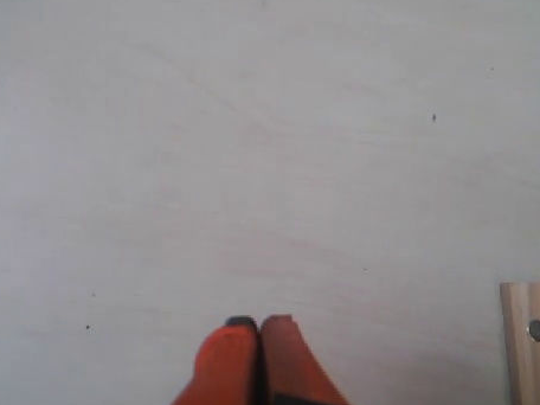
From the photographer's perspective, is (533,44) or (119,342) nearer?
(119,342)

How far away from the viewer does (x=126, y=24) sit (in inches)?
8.70

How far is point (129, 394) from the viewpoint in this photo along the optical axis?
0.20 metres

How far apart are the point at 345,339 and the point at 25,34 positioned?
16.2cm

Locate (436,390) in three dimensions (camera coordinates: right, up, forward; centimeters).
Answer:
(6.0, -6.8, 21.4)

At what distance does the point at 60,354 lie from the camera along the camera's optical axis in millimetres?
196

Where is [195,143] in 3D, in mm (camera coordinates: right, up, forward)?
(-28, 22, 217)

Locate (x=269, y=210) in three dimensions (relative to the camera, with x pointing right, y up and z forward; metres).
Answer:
(0.000, -0.003, 0.217)

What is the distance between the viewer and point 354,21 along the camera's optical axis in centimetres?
23.7

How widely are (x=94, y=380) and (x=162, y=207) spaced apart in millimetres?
63

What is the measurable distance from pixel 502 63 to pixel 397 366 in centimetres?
13.0

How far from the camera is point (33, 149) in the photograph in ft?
0.68

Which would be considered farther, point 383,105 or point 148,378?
point 383,105

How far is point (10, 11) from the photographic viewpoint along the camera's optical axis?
0.704 feet

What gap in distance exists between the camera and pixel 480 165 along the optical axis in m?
0.23

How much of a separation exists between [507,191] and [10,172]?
0.19 meters

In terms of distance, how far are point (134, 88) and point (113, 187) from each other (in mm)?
39

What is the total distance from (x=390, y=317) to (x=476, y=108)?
9.2 centimetres

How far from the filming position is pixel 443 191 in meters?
0.23

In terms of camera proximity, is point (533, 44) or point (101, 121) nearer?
point (101, 121)

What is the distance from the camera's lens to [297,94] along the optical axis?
0.23 meters
